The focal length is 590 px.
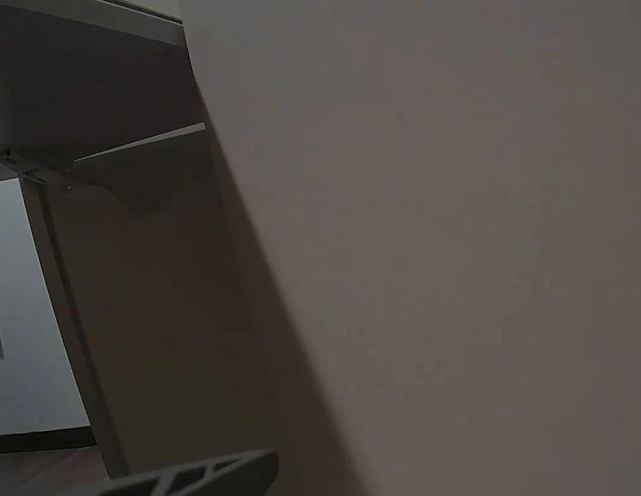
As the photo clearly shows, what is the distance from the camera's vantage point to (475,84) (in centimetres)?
34.2

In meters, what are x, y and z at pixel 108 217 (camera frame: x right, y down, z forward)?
(-0.270, -0.040, 0.796)

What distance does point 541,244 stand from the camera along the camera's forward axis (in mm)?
337

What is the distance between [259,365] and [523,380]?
44.9cm

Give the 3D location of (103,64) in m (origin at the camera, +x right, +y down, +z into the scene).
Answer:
(-0.151, -0.125, 0.428)

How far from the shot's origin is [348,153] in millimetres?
377

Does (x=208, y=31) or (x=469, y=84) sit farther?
(x=208, y=31)

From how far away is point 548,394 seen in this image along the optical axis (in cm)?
34.6

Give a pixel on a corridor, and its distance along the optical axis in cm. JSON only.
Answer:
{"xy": [6, 475], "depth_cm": 306.0}

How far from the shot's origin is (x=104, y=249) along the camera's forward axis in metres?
0.807

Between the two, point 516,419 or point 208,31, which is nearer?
point 516,419

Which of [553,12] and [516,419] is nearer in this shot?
[553,12]

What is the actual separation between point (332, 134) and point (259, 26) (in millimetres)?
83

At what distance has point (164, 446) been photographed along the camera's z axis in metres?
0.825

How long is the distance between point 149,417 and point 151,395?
34 millimetres

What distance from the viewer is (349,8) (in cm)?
36.5

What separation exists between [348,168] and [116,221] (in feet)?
1.631

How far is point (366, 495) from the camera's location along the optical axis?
40.5 cm
